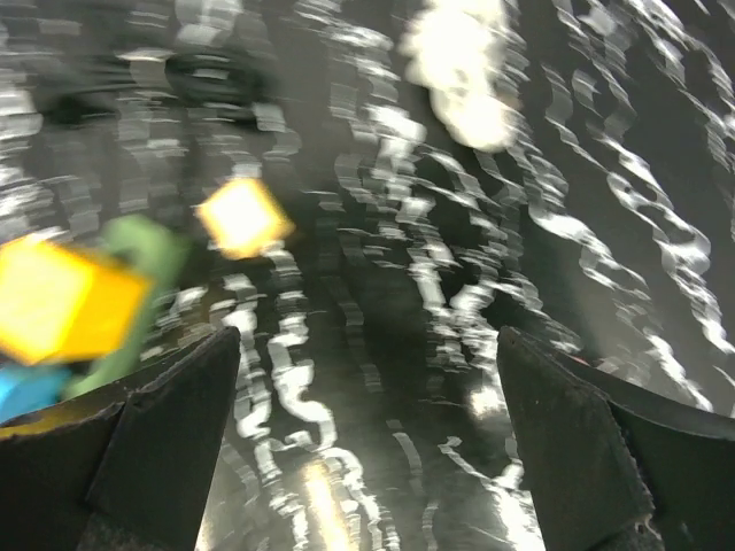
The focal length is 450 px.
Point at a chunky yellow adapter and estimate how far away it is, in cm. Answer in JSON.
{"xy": [70, 301], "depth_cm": 26.7}
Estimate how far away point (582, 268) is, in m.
0.303
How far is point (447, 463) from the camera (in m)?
0.306
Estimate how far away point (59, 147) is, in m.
0.389
